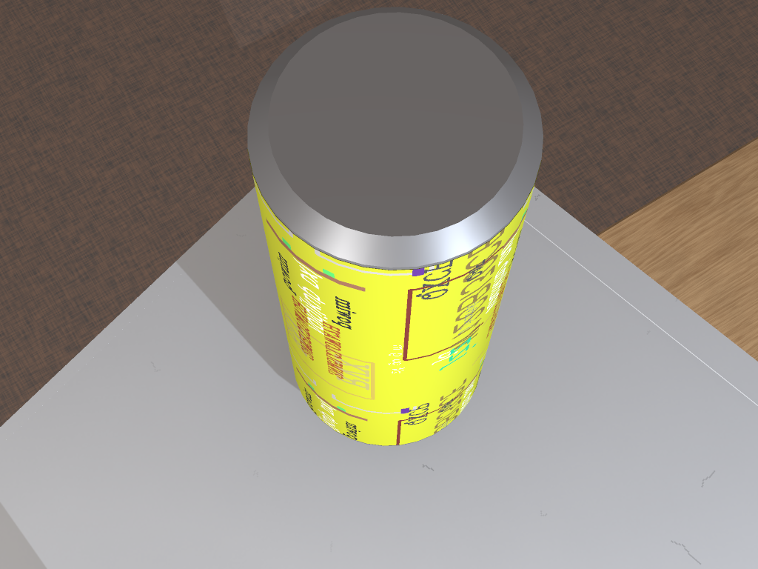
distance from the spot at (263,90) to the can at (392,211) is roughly 1.4 inches
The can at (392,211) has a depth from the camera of 7.7 inches.
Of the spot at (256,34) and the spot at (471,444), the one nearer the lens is the spot at (471,444).
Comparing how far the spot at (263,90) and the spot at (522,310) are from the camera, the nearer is the spot at (263,90).
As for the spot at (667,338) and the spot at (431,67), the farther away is the spot at (667,338).
